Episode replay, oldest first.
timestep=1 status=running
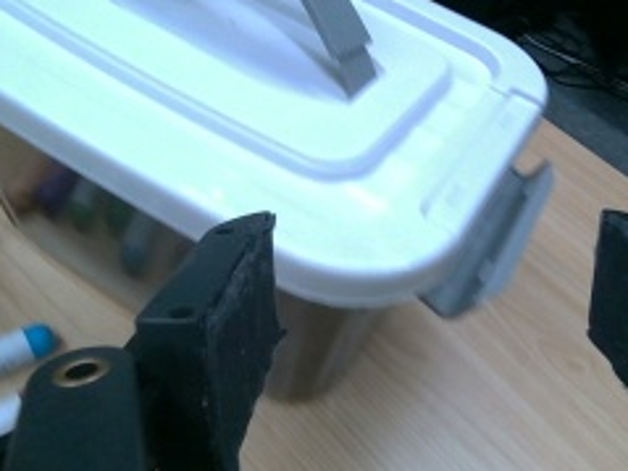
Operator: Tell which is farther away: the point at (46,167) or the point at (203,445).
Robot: the point at (46,167)
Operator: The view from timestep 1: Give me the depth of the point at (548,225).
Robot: 36.7 cm
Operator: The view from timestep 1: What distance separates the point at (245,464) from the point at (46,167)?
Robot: 14.4 cm
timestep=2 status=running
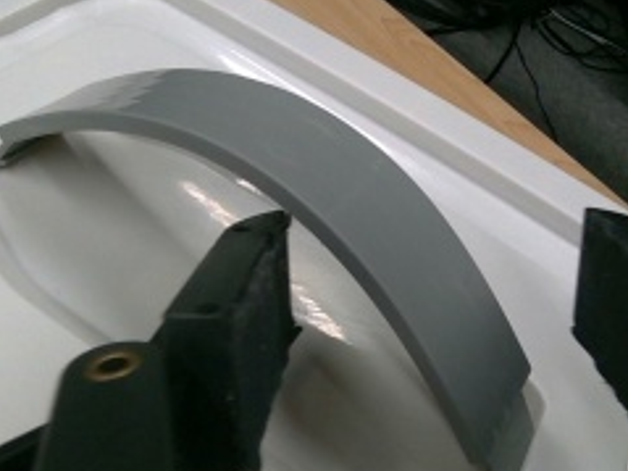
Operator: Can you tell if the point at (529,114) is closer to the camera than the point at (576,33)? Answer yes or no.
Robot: yes
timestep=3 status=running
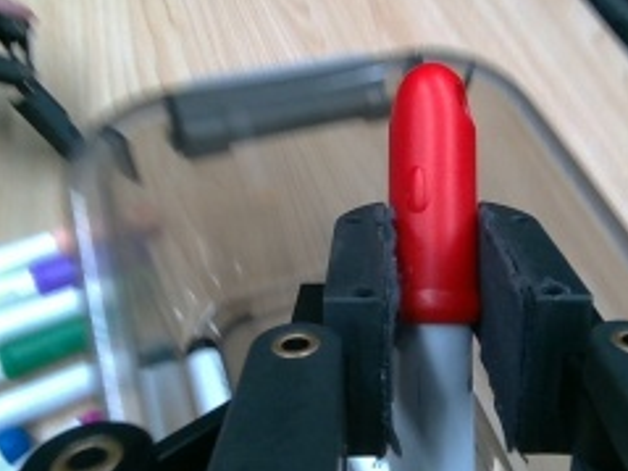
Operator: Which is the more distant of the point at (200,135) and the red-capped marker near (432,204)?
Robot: the point at (200,135)
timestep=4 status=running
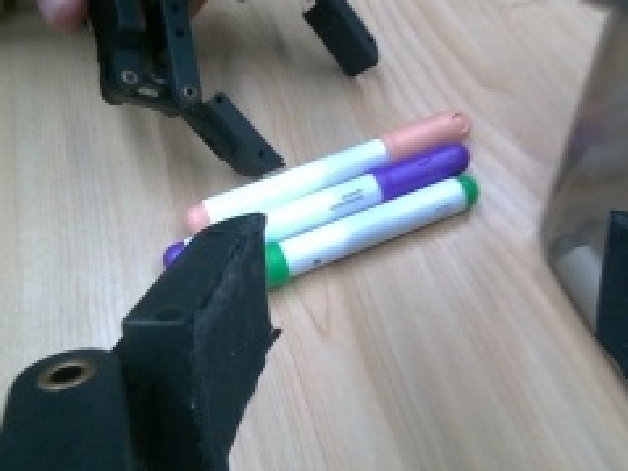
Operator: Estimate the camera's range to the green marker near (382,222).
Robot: 22.8 cm
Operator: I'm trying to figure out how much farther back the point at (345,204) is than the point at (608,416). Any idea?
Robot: 3.7 cm
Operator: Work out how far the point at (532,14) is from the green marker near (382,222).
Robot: 19.1 cm
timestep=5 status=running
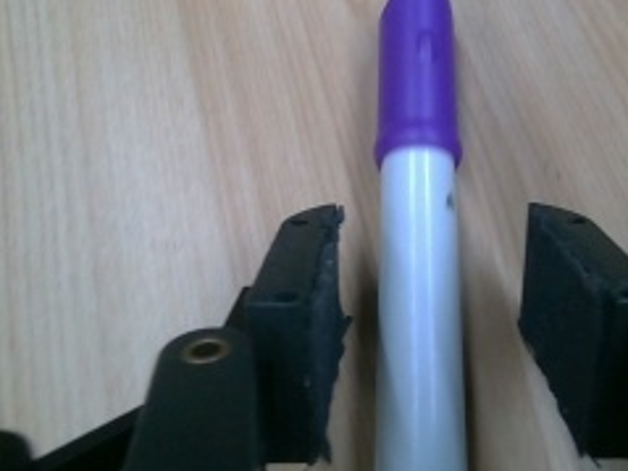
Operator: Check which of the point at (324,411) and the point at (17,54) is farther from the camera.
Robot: the point at (17,54)
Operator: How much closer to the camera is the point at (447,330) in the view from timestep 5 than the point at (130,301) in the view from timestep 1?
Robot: 18.2 cm
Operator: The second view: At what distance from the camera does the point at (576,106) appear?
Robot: 149.0 cm
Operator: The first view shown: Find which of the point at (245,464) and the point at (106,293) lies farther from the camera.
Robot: the point at (106,293)
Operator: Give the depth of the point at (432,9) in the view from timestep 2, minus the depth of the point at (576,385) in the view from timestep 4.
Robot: 137.9 cm
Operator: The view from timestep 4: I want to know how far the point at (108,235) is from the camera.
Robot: 24.4 cm
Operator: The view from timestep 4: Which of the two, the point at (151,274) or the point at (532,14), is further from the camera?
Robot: the point at (532,14)
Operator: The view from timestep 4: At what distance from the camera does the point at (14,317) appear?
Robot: 22.6 cm
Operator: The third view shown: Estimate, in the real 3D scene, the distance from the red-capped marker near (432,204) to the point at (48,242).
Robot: 23.7 cm
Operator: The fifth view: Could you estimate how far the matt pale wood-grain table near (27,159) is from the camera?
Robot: 12.7 cm
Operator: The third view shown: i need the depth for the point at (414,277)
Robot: 10.1 cm
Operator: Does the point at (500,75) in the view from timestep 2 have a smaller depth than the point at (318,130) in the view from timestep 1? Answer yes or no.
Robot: no
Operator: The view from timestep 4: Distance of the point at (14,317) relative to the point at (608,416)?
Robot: 22.0 cm
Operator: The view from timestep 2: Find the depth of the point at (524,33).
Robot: 164.5 cm
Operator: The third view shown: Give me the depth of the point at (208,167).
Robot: 22.0 cm
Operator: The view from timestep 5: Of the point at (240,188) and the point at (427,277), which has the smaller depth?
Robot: the point at (427,277)
